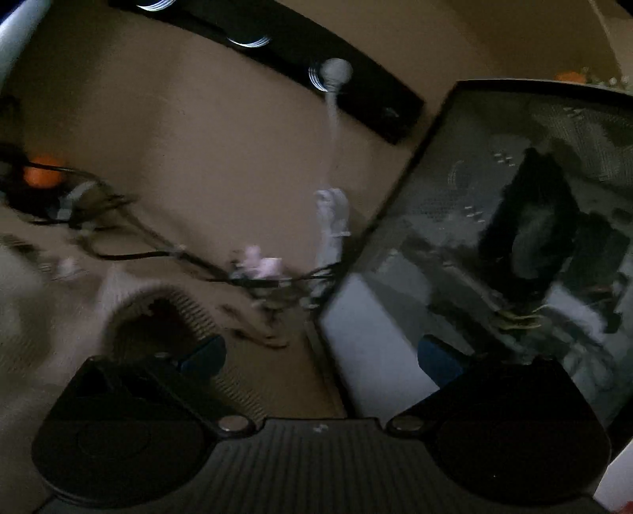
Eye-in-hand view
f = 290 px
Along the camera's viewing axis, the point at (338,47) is 29 cm out.
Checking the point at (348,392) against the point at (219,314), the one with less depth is the point at (348,392).
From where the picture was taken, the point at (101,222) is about 31 cm away.
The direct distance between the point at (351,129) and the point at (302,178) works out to 10 cm.
